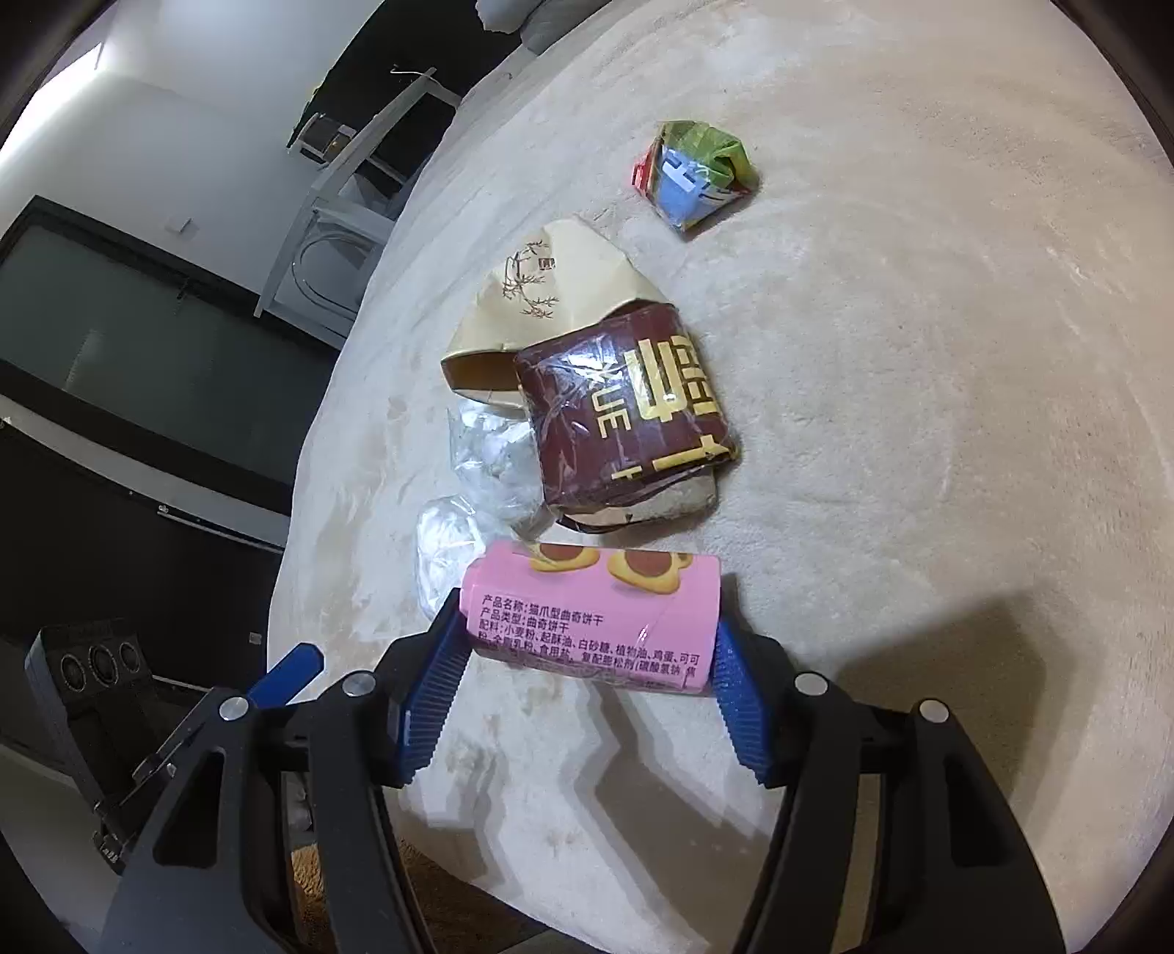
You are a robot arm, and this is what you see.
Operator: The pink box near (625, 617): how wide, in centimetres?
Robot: 3.2 centimetres.
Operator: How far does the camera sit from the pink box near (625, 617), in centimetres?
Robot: 9.8 centimetres.
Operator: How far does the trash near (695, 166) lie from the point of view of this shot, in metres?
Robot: 0.140 metres.
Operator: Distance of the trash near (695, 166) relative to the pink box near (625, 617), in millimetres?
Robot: 164 millimetres.
